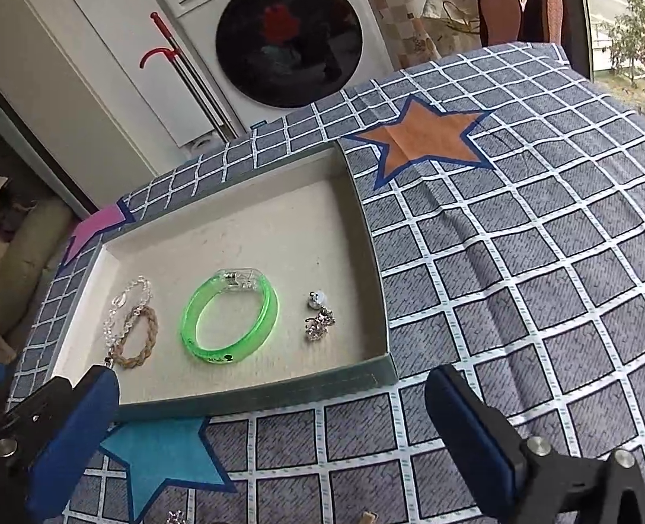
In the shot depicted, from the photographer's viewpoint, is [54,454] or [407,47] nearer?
[54,454]

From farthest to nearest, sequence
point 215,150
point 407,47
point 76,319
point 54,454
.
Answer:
point 407,47 > point 215,150 > point 76,319 > point 54,454

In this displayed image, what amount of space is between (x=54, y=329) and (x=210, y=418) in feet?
0.976

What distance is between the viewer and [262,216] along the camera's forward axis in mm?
333

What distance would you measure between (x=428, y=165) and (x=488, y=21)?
2.036 ft

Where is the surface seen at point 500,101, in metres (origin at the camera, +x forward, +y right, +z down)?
(0.325, 0.192, -0.166)

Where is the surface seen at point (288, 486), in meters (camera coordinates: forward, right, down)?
(0.171, -0.015, 0.122)

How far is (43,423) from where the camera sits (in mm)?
61

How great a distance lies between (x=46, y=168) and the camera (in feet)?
3.003

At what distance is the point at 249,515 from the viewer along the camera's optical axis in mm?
164

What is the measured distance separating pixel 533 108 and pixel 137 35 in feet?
4.007

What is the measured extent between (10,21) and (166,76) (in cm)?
60.9

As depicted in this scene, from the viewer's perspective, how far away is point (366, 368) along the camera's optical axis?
173 mm

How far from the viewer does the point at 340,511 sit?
0.155m

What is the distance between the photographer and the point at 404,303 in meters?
0.225

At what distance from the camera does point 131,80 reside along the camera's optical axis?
1.064 meters

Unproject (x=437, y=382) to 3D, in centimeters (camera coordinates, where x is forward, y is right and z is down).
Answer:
(10.2, 3.5, 3.6)

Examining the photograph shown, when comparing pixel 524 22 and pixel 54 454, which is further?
pixel 524 22

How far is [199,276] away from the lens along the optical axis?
309mm

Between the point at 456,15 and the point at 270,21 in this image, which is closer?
the point at 456,15

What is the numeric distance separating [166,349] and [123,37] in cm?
121.4

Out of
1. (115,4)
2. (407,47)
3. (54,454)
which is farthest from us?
(407,47)

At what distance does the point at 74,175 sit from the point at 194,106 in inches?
19.76
